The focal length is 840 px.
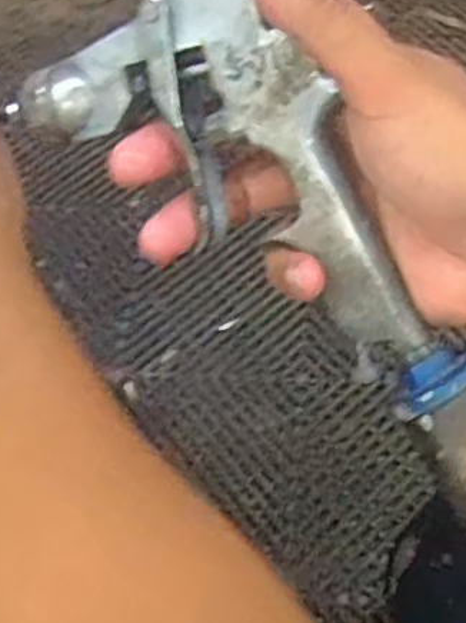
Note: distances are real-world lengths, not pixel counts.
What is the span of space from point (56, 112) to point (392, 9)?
0.870 m

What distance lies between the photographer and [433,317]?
28.8cm

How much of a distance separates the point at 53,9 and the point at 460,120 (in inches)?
41.18

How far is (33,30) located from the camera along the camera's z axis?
1.179 meters

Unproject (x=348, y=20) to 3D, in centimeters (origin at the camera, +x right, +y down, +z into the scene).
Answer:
(3.6, -9.1, 25.1)

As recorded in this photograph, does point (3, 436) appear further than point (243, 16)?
No

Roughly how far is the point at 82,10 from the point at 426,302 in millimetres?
1009

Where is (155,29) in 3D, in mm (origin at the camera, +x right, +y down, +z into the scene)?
(-28, -100, 291)

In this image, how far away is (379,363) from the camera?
1.003ft

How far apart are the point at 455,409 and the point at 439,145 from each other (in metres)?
0.091

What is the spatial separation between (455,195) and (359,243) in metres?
0.047

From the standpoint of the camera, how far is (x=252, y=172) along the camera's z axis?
1.058 ft

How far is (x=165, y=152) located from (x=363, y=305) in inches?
3.61

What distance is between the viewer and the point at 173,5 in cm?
29.0

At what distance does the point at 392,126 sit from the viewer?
0.248 m

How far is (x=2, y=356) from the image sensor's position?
0.270 meters

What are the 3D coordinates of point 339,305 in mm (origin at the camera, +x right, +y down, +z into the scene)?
(38, -2, 296)

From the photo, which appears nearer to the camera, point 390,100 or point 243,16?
point 390,100

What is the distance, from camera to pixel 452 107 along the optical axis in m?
0.245

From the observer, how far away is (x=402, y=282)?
0.941 ft
